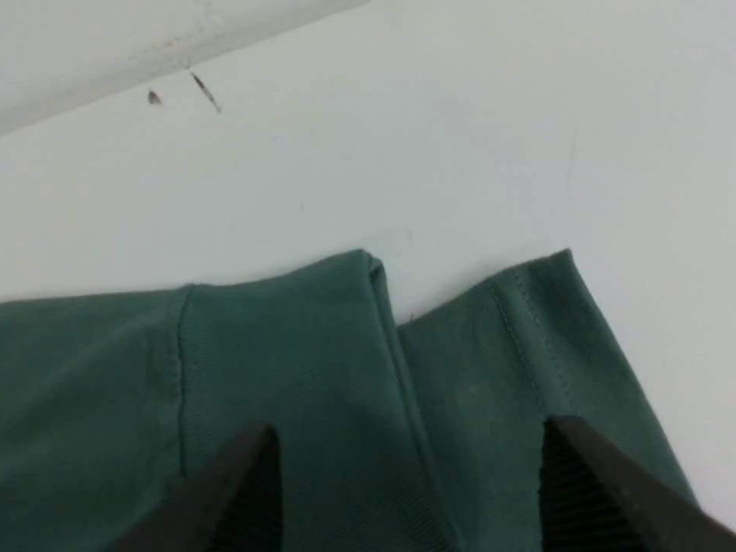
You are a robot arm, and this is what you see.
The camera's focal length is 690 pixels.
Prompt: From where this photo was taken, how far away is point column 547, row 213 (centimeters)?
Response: Around 19.3 cm.

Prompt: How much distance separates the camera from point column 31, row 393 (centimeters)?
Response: Around 19.8 cm.

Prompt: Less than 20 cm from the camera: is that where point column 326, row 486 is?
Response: Yes.

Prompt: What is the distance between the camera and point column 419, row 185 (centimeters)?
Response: Around 21.0 cm.

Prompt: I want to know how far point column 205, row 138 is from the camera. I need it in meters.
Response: Around 0.244 m.

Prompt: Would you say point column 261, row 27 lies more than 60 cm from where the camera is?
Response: No.

